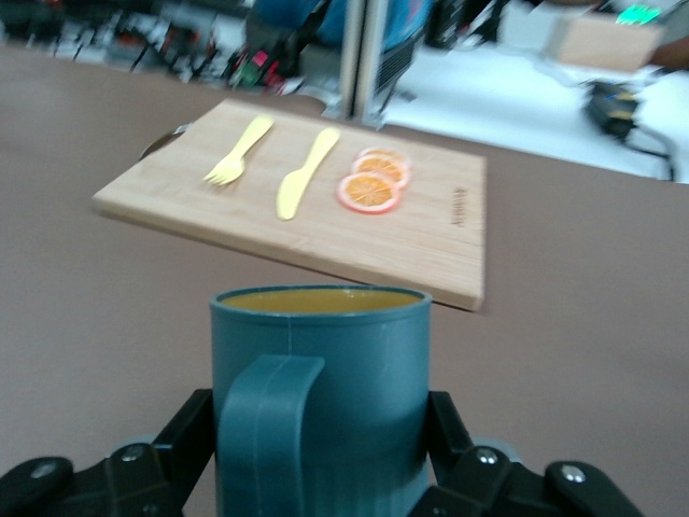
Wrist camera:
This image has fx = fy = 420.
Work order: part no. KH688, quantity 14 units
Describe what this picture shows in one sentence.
A black gripper is around a teal mug with a yellow interior, in front of a wooden board on a brown surface holding a yellow fork, a yellow knife and some orange citrus slices, with a blurry cluttered area behind.

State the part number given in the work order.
KH688

Pixel (354, 191) vs the cup at (321, 399): is the first one farther from the camera?
yes

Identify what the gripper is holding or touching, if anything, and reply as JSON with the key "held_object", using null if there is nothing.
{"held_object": "teal mug"}

What's farther from the viewpoint: pixel (75, 277) or pixel (258, 213)?
pixel (258, 213)

